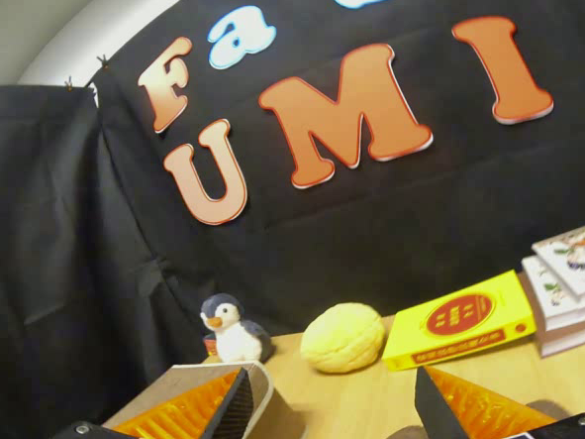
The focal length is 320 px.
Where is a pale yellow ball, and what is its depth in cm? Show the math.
Position in the image: (344, 337)
Endpoints: (302, 337), (383, 337)
Apparent size = 383 - 302 = 81 px
Physical size ≈ 15.3 cm
Distance from the camera = focal length * physical size / apparent size = 320 * 15.3 / 81 = 60.4 cm
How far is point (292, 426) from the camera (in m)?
0.419
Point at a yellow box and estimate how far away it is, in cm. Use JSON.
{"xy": [471, 319], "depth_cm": 52.3}
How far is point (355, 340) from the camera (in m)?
0.565
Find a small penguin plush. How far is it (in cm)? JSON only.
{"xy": [243, 342], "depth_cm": 69.9}
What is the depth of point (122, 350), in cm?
91.1
